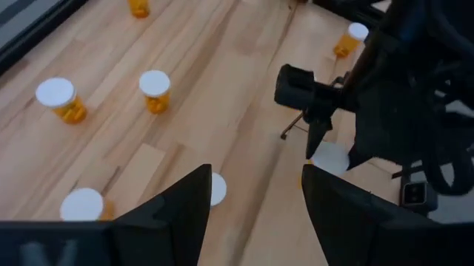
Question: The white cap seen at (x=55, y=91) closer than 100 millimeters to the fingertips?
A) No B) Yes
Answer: A) No

